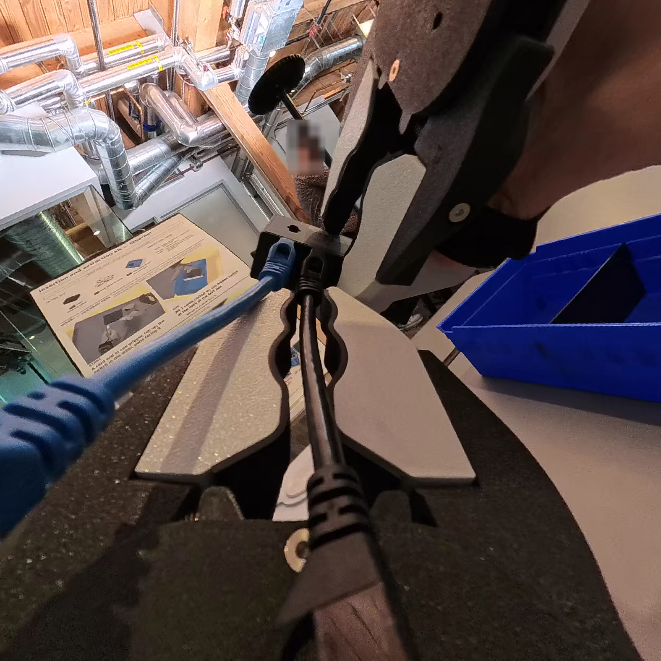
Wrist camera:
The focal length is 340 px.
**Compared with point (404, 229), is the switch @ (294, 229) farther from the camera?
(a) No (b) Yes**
(b) Yes

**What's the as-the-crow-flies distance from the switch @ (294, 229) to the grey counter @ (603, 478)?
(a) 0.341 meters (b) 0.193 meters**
(a) 0.341 meters

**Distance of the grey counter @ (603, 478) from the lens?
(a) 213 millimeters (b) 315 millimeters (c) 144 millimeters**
(b) 315 millimeters

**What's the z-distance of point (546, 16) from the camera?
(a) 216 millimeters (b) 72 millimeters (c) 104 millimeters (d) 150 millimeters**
(b) 72 millimeters

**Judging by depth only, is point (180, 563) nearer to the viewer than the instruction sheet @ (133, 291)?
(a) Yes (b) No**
(a) Yes

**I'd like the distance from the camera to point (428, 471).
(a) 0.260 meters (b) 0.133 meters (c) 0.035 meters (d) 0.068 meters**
(d) 0.068 meters

